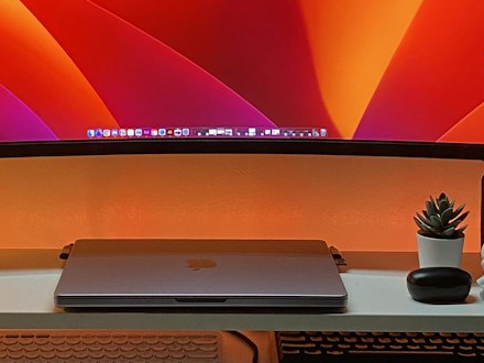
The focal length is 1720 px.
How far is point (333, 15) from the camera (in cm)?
181.7
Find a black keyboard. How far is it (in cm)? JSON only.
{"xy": [436, 359], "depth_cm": 174.2}
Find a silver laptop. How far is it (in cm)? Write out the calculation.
Location: (199, 274)
Edge pixels: (62, 274), (340, 276)
Apparent size = √((340 − 62)² + (276 − 274)²) = 278 px
True size ≈ 28.9 cm
Depth = focal length × true size / apparent size = 1720 × 28.9 / 278 = 178.8 cm
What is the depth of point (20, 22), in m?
1.811
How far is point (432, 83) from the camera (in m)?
1.817
